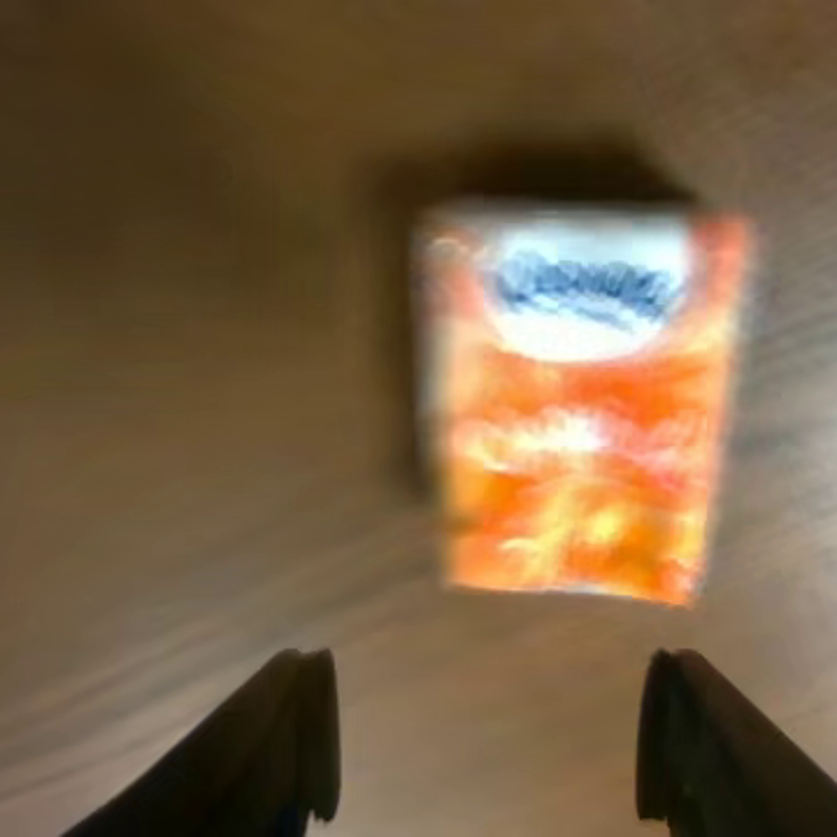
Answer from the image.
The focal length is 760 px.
remaining end effector advance to the orange packet at (580, 298)? Round it. Tell me briefly. -> Approximately 0.05 meters.
Find the left/right offset of the orange packet at (580, 298) relative to the tips of the gripper. Round it. Tell me briefly. -> From here, 0.02 meters right.
Vertical offset of the orange packet at (580, 298) w.r.t. gripper axis, end-effector frame. Round it. Tell me briefly. -> Nudge it 0.04 meters up.
